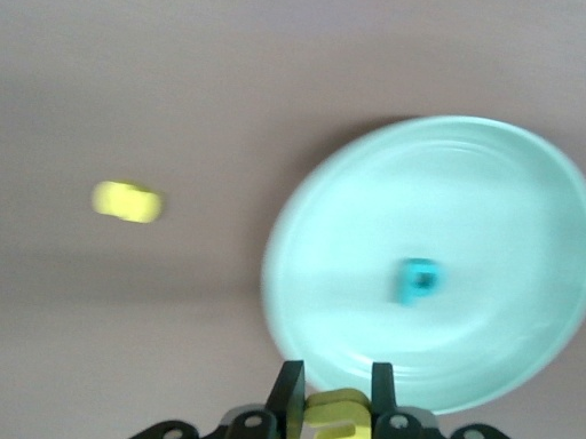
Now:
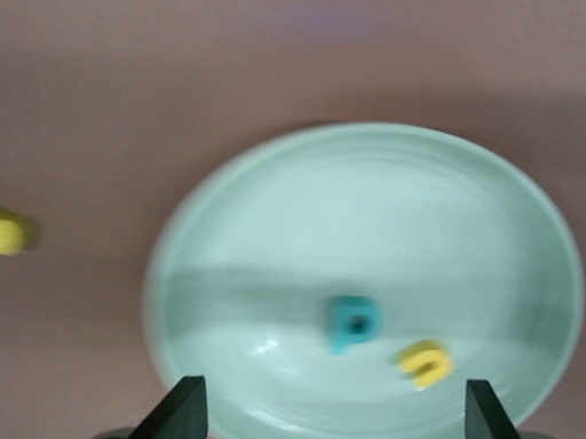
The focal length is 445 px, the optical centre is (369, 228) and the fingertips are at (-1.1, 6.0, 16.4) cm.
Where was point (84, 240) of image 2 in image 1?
[207, 211]
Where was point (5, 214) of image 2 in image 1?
[146, 188]
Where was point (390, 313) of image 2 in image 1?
[449, 274]
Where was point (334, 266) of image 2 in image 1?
[409, 233]
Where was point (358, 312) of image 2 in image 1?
[425, 270]
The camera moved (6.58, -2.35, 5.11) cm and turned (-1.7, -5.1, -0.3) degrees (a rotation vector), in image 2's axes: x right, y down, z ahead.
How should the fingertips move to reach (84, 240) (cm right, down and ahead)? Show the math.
Match in image 1: (207, 211)
Lens distortion: small
Corrected for the turn = (207, 211) rotated by (1.7, 5.1, 0.3) degrees = (250, 198)
Parallax in x = 250 - 84 = 166 px
Pixels from centre = 250 - 369 = -119 px
Depth = (focal length × move right - pixels from centre × move ahead) / parallax = (445 × 6.58 - (-119) × 5.11) / 166 = (2928.1 - (-608.09)) / 166 = 3536.19 / 166 = 21.3 cm
Right of the camera ≈ -13.8 cm
Down from the camera ≈ 0.6 cm
From the fingertips = (right, down, depth) - fingertips = (-13.8, 0.6, 21.3) - (-1.1, 6.0, 16.4) = (-12.7, -5.4, 4.9) cm
Would closing now pinch that exact spot? no
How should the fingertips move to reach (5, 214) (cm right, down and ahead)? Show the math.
Match in image 1: (146, 188)
Lens distortion: small
Corrected for the turn = (146, 188) rotated by (1.7, 5.1, 0.3) degrees = (193, 175)
Parallax in x = 193 - 5 = 188 px
Pixels from centre = 193 - 369 = -176 px
Depth = (focal length × move right - pixels from centre × move ahead) / parallax = (445 × 6.58 - (-176) × 5.11) / 188 = (2928.1 - (-899.36)) / 188 = 3827.46 / 188 = 20.4 cm
Right of the camera ≈ -16.9 cm
Down from the camera ≈ -0.6 cm
From the fingertips = (right, down, depth) - fingertips = (-16.9, -0.6, 20.4) - (-1.1, 6.0, 16.4) = (-15.8, -6.6, 4.0) cm
Would closing now pinch that exact spot? no
